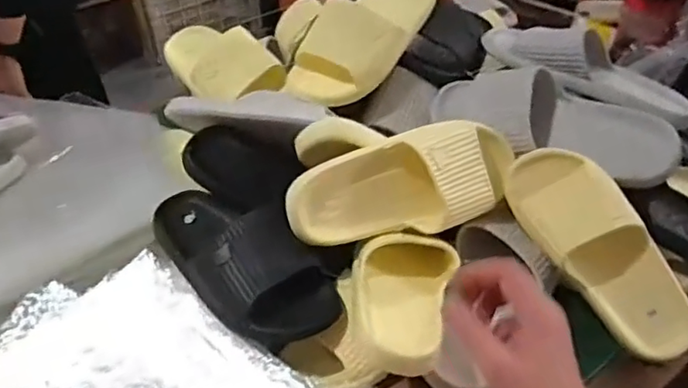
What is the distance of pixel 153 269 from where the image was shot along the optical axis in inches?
26.38

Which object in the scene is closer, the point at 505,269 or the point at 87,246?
the point at 505,269

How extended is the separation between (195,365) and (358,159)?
0.262 meters

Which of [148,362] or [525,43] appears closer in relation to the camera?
[148,362]

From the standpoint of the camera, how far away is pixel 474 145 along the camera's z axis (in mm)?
644

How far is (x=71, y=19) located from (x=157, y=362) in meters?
1.003

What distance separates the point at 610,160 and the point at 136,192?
655mm

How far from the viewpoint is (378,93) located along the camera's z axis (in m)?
0.800

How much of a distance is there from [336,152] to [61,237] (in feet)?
1.424

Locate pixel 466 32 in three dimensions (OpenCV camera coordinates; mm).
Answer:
(193, -254, 934)

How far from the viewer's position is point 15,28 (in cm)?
113.7

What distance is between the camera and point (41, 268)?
79.8 cm

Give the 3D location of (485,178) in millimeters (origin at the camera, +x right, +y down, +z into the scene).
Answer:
(156, -17, 648)

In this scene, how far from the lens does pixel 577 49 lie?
0.766 metres

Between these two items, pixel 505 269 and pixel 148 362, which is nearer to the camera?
pixel 505 269

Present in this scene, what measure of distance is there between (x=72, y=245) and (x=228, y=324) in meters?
0.339

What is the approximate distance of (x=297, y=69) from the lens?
0.765 m

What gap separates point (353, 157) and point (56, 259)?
0.456m

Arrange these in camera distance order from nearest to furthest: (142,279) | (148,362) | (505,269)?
(505,269)
(148,362)
(142,279)

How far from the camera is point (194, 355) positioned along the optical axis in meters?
0.588

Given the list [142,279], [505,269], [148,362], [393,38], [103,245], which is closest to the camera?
[505,269]

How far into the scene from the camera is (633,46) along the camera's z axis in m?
1.247

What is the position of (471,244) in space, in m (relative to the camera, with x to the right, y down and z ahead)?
(0.144, 0.057, 0.663)
